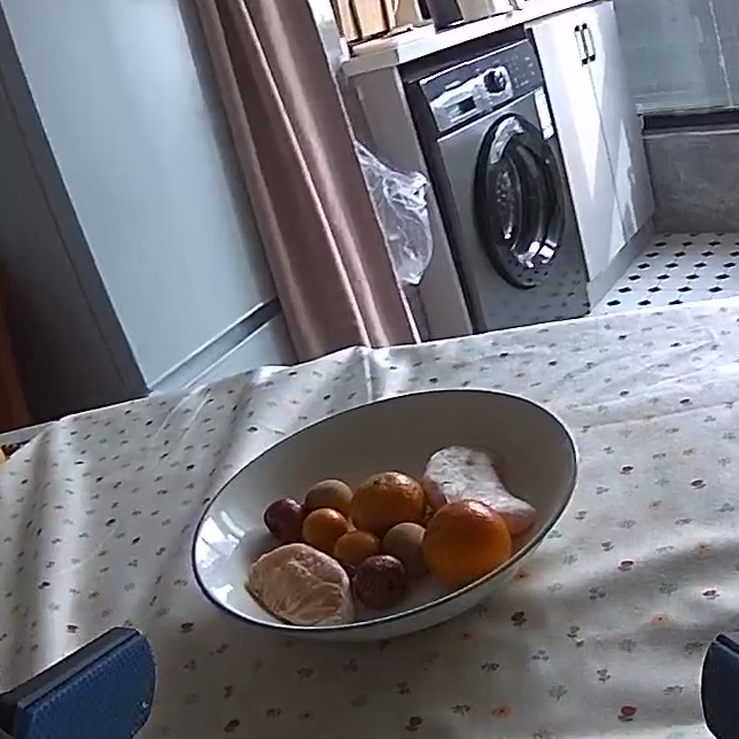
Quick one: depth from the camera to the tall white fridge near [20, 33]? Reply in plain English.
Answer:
38.8 inches from the camera.
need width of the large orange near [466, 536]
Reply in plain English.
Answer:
Around 1.6 inches, I'd say.
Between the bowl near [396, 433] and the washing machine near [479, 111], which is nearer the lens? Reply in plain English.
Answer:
The bowl is the nearer one.
